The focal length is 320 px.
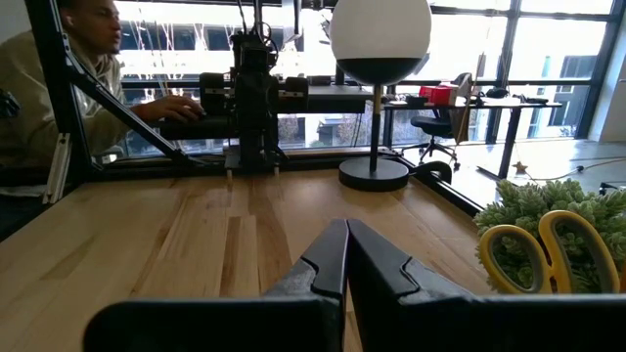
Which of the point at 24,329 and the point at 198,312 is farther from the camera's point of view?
the point at 24,329

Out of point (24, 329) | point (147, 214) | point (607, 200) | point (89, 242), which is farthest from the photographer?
point (147, 214)

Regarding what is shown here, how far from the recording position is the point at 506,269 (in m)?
0.291

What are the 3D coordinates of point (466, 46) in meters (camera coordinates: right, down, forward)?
(1.736, -1.544, 3.739)

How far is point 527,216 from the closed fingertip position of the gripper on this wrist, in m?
0.249

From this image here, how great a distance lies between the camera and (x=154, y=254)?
0.425 m

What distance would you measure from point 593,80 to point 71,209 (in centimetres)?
573.1

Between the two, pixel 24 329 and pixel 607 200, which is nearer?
pixel 607 200

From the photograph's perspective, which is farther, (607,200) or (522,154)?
(522,154)

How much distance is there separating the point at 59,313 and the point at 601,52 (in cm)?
578.3

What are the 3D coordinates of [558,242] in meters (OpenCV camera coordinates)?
(0.172, 0.047, 0.227)

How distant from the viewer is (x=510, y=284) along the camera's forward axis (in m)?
0.269

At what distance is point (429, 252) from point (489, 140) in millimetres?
4058

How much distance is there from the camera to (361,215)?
545 millimetres

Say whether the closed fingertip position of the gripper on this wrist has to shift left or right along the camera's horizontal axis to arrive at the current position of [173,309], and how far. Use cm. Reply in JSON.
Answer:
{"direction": "left", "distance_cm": 2.6}

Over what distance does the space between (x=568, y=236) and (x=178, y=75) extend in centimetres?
363.4

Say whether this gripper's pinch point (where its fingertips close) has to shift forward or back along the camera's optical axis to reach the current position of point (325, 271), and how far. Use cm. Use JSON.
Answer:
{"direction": "back", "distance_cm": 4.1}

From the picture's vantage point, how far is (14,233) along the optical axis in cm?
47.4

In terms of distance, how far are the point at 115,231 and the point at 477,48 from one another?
4282 millimetres

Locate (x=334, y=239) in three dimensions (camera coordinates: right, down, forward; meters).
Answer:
(0.004, 0.017, 0.087)

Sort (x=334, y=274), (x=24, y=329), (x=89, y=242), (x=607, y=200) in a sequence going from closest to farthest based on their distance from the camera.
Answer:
(x=334, y=274)
(x=607, y=200)
(x=24, y=329)
(x=89, y=242)

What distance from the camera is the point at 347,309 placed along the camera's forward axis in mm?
336

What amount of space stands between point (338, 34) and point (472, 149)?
3.688 metres

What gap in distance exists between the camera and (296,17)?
1031 millimetres

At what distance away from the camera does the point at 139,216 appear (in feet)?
1.734

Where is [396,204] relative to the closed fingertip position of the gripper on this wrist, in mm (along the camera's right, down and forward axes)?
(133, 33, 482)

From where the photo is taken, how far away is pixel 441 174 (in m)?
0.718
